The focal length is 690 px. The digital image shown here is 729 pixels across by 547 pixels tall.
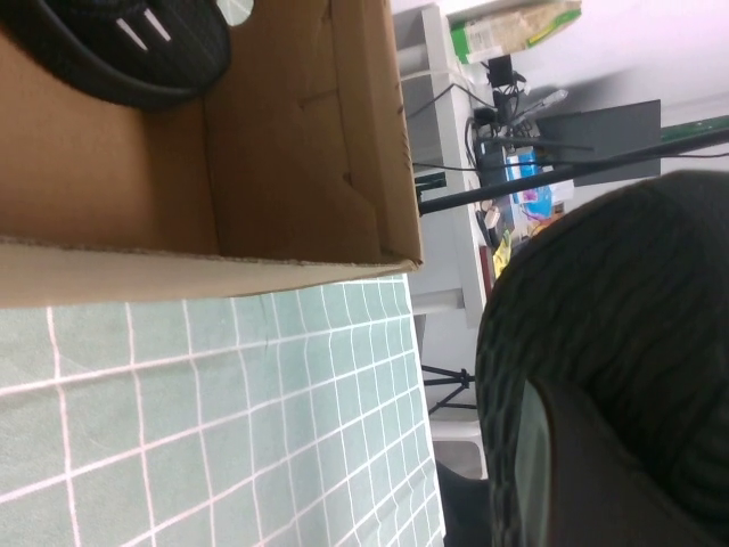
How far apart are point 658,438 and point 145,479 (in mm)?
262

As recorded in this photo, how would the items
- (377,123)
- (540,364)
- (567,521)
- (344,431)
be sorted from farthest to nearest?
(344,431) → (377,123) → (540,364) → (567,521)

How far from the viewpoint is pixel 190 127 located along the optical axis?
38.1 cm

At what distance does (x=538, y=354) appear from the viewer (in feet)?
0.450

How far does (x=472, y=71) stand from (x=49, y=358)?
1143 millimetres

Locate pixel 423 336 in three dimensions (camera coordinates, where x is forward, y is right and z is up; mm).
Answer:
(2190, 200, -170)

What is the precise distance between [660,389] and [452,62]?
111.1cm

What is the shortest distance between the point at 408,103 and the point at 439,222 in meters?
0.204

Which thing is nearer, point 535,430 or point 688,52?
point 535,430

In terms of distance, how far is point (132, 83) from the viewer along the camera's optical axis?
305mm

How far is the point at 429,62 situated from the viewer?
3.668 feet

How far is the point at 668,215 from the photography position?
130mm

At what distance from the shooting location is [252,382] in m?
0.411

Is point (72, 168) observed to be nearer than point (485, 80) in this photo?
Yes

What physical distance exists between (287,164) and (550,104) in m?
1.401

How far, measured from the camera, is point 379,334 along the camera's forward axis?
62.1cm

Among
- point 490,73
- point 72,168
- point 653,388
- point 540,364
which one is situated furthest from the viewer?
point 490,73

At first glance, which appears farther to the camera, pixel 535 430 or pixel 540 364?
pixel 540 364

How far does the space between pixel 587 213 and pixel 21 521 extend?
0.228 metres

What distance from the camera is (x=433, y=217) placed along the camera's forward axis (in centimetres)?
116.8

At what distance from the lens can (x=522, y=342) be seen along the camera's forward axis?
5.52 inches

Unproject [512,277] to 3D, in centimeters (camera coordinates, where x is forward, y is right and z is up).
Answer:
(14.4, 3.2, 0.1)

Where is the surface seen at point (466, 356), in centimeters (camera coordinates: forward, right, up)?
(212.5, 32.7, -22.5)
